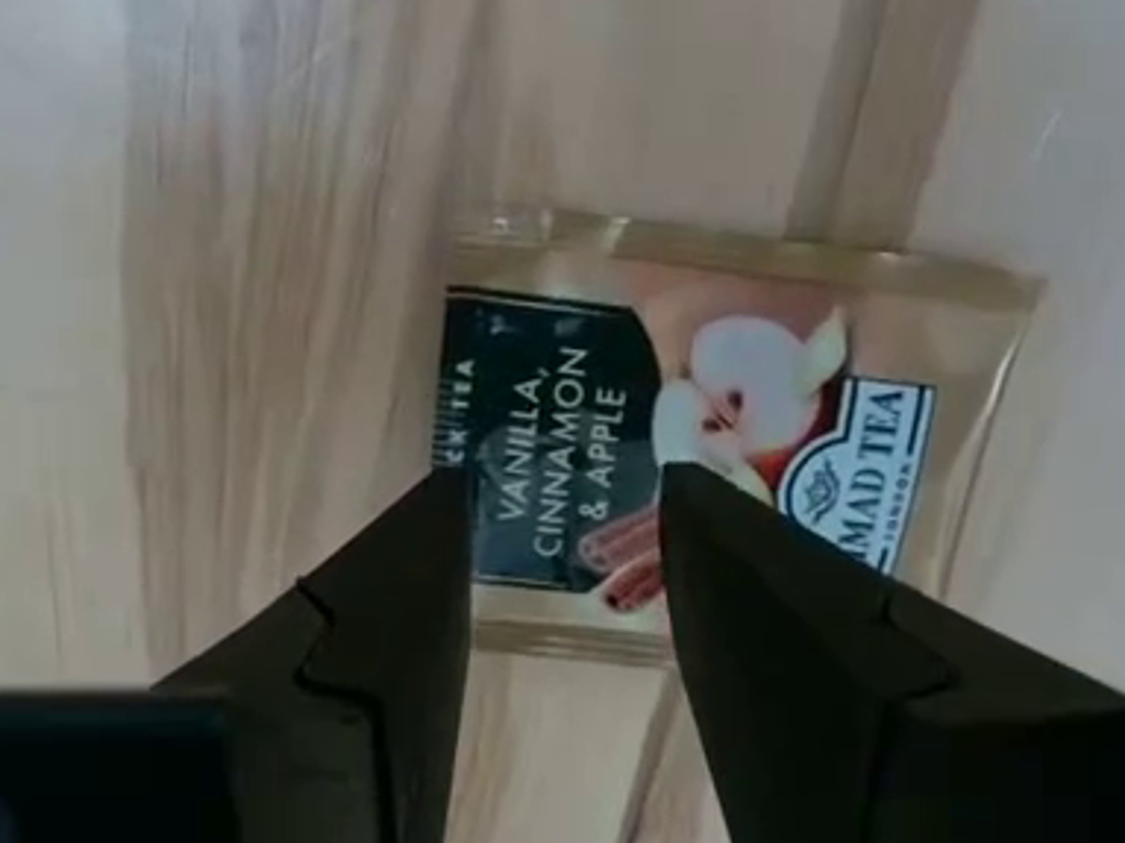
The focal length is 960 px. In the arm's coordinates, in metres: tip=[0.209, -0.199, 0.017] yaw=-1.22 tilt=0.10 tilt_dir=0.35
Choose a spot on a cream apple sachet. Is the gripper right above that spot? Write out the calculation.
Cream apple sachet: at (776, 362)
Going straight down, the gripper lands at: (555, 432)
Offset right in the image ≈ 0.030 m
Offset up in the image ≈ 0.010 m
Image right, in the arm's axes = (cos(yaw), sin(yaw)) = (cos(-1.22), sin(-1.22)) = (0.344, -0.939)
Image up, in the arm's axes = (-sin(yaw), cos(yaw)) = (0.939, 0.344)
Move = offset right × image right + offset up × image up = 0.030 × (0.344, -0.939) + 0.010 × (0.939, 0.344) = (0.020, -0.025) m
Goal = tip + move = (0.209, -0.199) + (0.020, -0.025) = (0.229, -0.224) m
Distance to move = √(0.020² + (-0.025)²) = 0.032 m
Lined up (within 0.02 m)? 0.032 ≥ 0.02, so no
